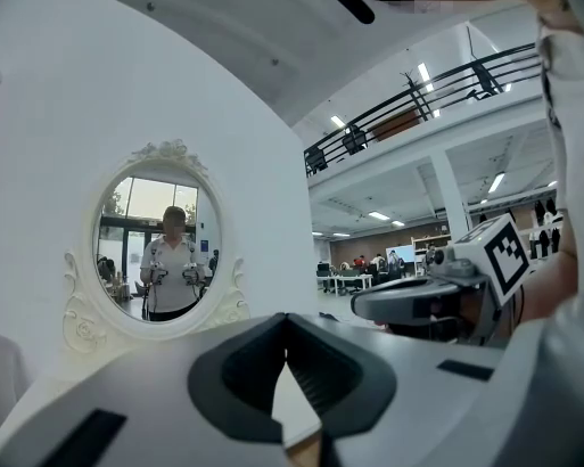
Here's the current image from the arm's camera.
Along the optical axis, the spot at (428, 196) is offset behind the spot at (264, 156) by 2.25 m.
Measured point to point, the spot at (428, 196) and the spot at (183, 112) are 4.24 m apart.
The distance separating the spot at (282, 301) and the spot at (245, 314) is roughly 0.21 m.
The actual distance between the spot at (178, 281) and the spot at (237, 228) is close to 0.30 m.
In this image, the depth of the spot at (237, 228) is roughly 0.68 m.
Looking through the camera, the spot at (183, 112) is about 0.55 m away.
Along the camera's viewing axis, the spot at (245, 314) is 0.64 m out.
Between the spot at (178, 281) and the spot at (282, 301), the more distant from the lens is the spot at (282, 301).
